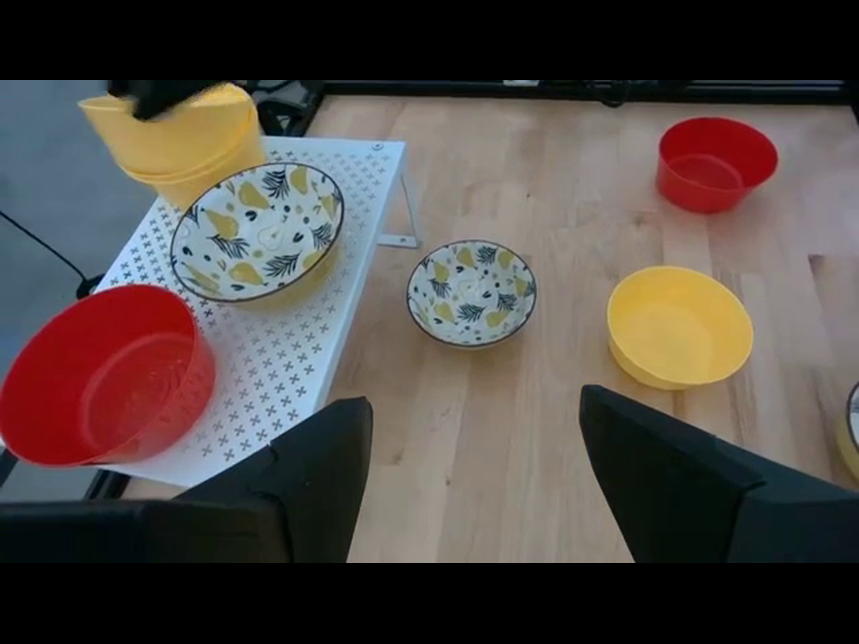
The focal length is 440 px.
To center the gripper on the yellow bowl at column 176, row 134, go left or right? Left
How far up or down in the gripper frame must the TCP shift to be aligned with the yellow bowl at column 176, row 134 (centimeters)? Up: 8.0cm
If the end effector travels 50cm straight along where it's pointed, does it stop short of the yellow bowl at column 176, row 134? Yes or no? No
